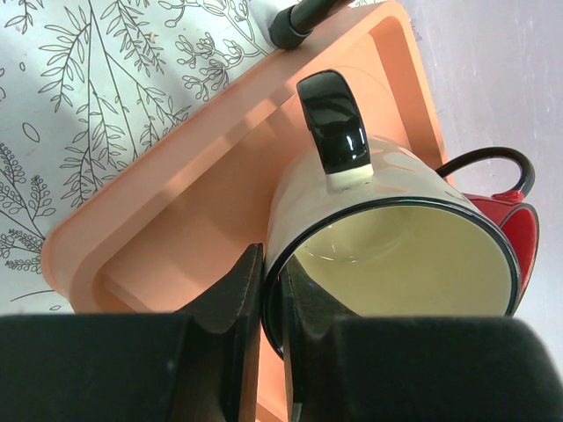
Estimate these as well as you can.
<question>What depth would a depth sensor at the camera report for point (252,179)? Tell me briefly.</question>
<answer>It's roughly 18.4 centimeters from the lens.</answer>
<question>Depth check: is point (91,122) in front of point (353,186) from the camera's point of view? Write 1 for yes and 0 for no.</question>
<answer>0</answer>
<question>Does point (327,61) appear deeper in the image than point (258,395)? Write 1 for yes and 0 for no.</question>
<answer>0</answer>
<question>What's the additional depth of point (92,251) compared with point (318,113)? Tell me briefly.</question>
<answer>Point (92,251) sits 2.3 centimeters further back.</answer>
